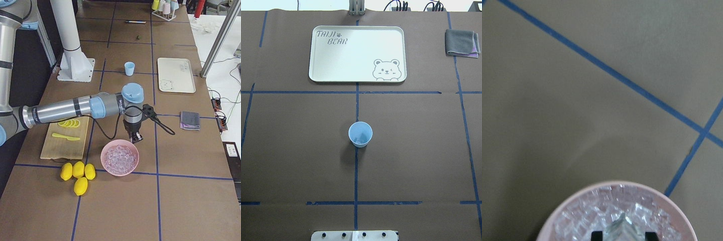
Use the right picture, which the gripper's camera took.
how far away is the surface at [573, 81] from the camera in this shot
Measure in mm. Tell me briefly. The z-distance from the camera to the surface at [573, 81] is 365 millimetres.
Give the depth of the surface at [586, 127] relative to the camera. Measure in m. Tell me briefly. The camera sees the surface at [586, 127] at a depth of 0.367 metres.
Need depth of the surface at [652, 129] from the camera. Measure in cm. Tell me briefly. Seen from the camera, the surface at [652, 129] lies at a depth of 37.3 centimetres.
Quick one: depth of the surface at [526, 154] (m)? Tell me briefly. The surface at [526, 154] sits 0.362 metres from the camera.
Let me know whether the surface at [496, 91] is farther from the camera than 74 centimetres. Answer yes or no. no
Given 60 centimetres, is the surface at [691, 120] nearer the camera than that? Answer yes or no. yes
